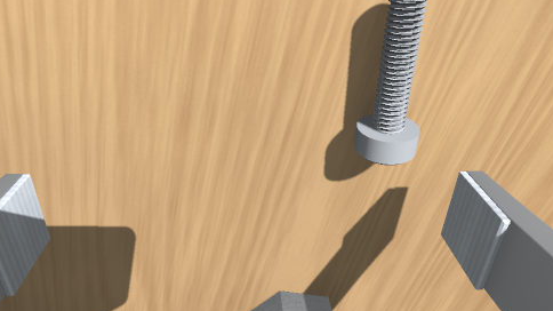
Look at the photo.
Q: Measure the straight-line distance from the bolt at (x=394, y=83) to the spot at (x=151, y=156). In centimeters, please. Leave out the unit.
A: 6.5
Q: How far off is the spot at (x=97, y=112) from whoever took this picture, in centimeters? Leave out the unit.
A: 9.8
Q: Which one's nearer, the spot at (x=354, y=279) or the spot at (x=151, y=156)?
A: spot at (x=151, y=156)
